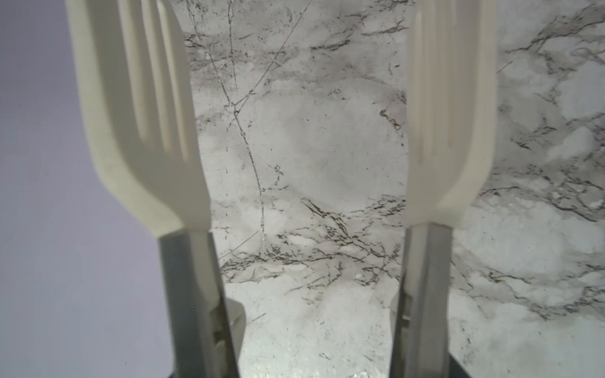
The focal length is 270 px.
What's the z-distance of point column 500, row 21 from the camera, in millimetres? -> 191
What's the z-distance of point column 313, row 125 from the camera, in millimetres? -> 196
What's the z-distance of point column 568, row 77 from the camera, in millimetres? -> 186
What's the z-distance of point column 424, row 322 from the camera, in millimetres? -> 63
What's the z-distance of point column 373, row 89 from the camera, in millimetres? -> 195
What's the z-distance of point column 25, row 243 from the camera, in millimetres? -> 201
